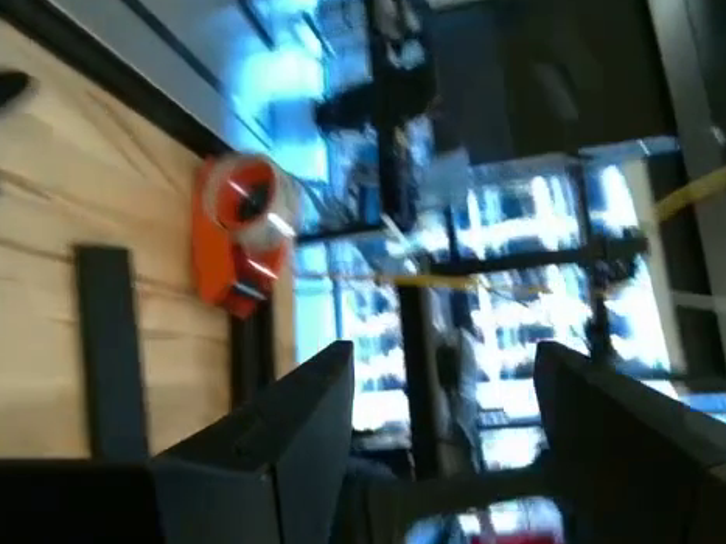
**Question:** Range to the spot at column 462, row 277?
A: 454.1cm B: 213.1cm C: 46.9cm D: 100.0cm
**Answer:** D

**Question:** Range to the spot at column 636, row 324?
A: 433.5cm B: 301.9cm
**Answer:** B

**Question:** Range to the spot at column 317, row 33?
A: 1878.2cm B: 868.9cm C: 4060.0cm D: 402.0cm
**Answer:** D

